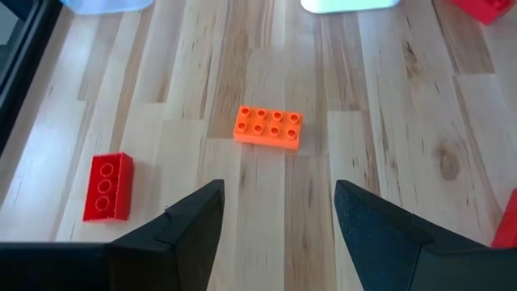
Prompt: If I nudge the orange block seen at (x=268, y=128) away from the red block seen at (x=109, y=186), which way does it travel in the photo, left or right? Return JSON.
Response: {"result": "right"}

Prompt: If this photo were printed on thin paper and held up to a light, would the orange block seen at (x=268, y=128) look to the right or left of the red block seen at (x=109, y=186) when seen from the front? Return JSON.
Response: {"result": "right"}

